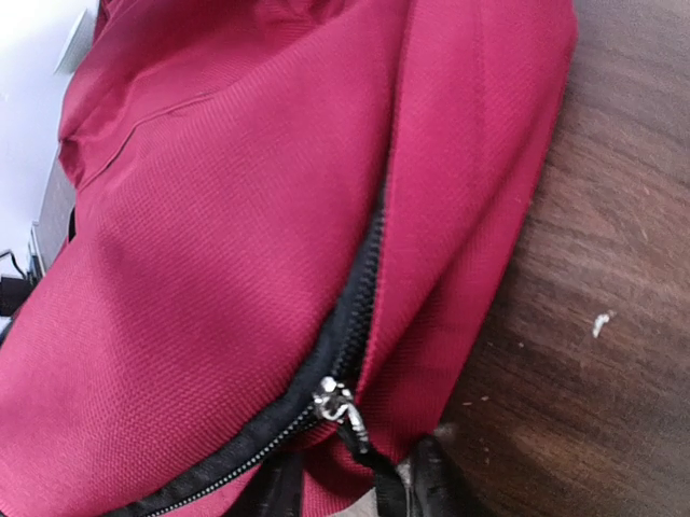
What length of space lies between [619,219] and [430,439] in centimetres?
8.0

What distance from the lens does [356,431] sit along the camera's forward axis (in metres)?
0.070

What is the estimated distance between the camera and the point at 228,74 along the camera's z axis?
0.393ft

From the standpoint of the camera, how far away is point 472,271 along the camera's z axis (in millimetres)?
78

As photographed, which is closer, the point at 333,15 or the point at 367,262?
the point at 367,262

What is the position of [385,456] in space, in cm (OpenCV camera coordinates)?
(0.8, 4.8, 7.9)

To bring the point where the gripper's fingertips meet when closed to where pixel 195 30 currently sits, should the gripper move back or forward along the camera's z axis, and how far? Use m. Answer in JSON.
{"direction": "forward", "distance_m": 0.030}

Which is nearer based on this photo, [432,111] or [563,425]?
[432,111]

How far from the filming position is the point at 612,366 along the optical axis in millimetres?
80

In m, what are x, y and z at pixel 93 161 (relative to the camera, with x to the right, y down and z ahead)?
(-0.163, -0.060, 0.187)

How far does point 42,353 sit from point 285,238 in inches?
2.86

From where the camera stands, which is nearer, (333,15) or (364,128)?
(364,128)

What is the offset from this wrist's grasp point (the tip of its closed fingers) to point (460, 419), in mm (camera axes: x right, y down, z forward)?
(33, -4, 10)

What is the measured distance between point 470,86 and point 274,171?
4.4 centimetres

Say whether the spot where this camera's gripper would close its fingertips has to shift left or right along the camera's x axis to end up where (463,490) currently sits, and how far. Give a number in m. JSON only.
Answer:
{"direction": "right", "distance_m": 0.022}

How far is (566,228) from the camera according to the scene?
93mm

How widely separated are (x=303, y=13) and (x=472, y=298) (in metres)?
0.095

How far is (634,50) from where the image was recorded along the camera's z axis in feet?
0.266

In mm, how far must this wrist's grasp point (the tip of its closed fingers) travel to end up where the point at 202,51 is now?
156

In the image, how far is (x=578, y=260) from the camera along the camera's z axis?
90 mm

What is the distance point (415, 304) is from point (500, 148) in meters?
0.035

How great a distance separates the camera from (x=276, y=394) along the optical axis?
68mm

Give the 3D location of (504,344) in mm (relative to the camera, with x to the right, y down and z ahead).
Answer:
(45, 26, 99)

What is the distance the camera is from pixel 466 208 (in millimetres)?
66

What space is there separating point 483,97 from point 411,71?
0.015 meters
